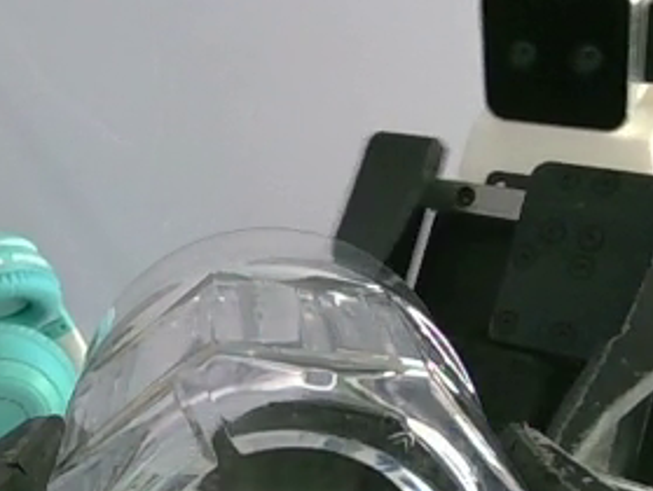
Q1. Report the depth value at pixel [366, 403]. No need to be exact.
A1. It's roughly 108 mm from the lens.

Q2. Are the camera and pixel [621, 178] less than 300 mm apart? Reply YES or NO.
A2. YES

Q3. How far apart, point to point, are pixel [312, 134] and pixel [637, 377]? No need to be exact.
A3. Roughly 541 mm in a straight line.

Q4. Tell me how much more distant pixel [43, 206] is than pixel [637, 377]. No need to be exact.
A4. It's 528 mm farther away.

